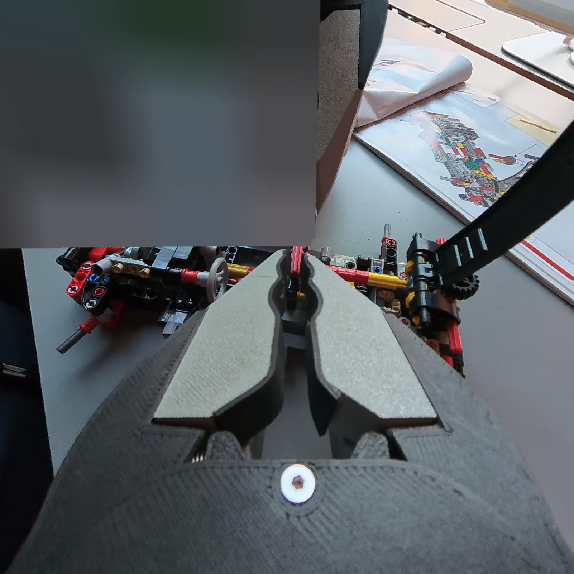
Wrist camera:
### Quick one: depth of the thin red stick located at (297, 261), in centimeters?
Roughly 13.7 centimeters from the viewpoint.

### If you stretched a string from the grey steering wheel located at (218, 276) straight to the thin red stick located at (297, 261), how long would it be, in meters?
Just about 0.042 meters.

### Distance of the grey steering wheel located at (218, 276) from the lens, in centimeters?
14.7 centimeters or so.

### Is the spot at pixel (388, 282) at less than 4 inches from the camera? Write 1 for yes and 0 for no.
0

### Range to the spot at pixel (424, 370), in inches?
Somewhere near 2.9 inches.

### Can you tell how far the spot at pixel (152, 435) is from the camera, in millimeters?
It's 62 millimeters away.

